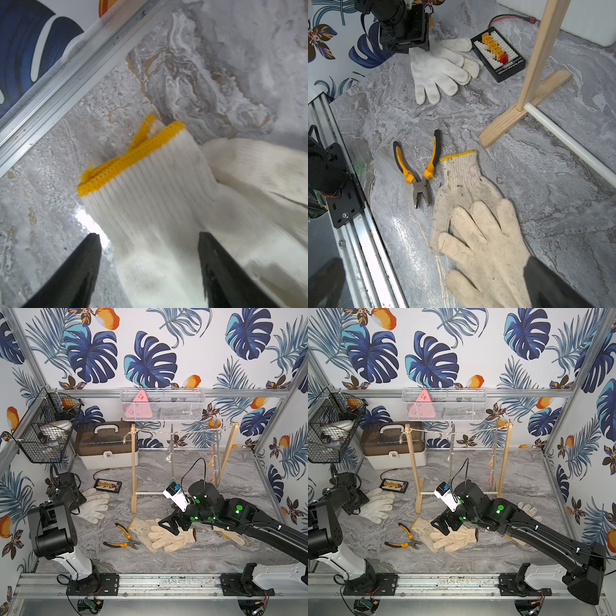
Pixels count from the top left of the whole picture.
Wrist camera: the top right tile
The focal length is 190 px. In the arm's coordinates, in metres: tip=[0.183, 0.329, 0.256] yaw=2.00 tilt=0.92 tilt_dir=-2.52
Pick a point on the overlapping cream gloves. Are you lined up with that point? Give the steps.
Overlapping cream gloves: at (480, 230)
Spot straight below the gripper: (470, 259)
Error right in the picture ≈ 0.019 m
Error up in the picture ≈ 0.042 m
Picture right, in the arm's axes = (cos(yaw), sin(yaw)) = (cos(2.00), sin(2.00)) = (-0.416, 0.909)
Picture up, in the arm's axes = (-sin(yaw), cos(yaw)) = (-0.909, -0.416)
Move = error right · picture right + error up · picture up = 0.019 · (-0.416, 0.909) + 0.042 · (-0.909, -0.416) = (-0.046, 0.000) m
Target = tip + move = (0.183, 0.329) + (-0.046, 0.000) = (0.137, 0.329) m
Length of the move = √((-0.046)² + 0.000²) = 0.046 m
Lined up (within 0.02 m)? 0.046 ≥ 0.02, so no
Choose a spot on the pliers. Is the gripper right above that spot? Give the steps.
Pliers: at (420, 185)
Spot straight below the gripper: (470, 259)
Error right in the picture ≈ -0.091 m
Error up in the picture ≈ 0.124 m
Picture right, in the arm's axes = (cos(yaw), sin(yaw)) = (cos(2.00), sin(2.00)) = (-0.416, 0.909)
Picture up, in the arm's axes = (-sin(yaw), cos(yaw)) = (-0.909, -0.416)
Move = error right · picture right + error up · picture up = -0.091 · (-0.416, 0.909) + 0.124 · (-0.909, -0.416) = (-0.075, -0.134) m
Target = tip + move = (0.183, 0.329) + (-0.075, -0.134) = (0.108, 0.195) m
Length of the move = √((-0.075)² + (-0.134)²) = 0.154 m
Lined up (within 0.02 m)? 0.154 ≥ 0.02, so no
